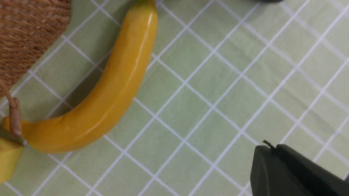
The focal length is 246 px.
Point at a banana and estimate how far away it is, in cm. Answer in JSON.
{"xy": [117, 82], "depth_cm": 21.0}
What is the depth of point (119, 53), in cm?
21.3
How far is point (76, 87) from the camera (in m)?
0.245
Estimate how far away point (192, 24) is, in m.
0.264
